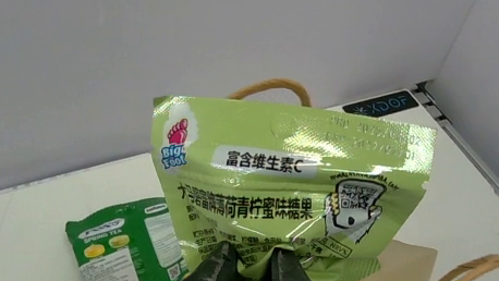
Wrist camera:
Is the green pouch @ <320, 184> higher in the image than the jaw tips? yes
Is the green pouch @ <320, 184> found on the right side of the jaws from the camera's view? yes
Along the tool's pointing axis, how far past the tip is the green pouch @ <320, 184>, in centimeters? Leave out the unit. 0.7
